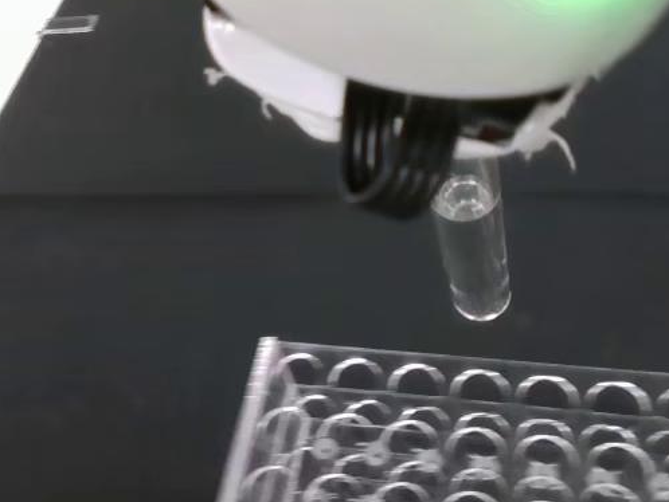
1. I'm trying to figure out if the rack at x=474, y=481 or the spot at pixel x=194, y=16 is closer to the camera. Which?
the rack at x=474, y=481
